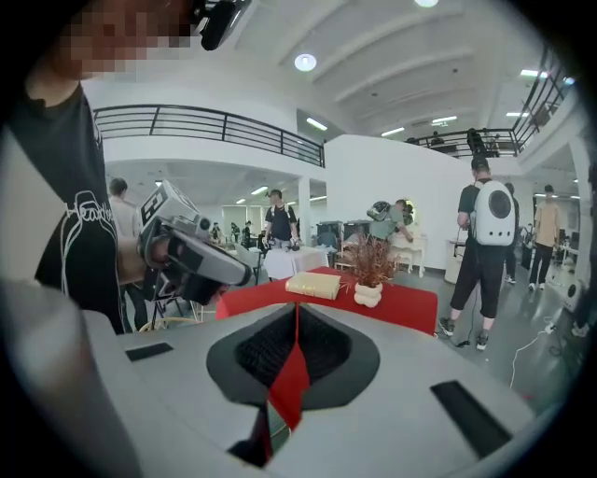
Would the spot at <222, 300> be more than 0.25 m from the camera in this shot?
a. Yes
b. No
a. Yes

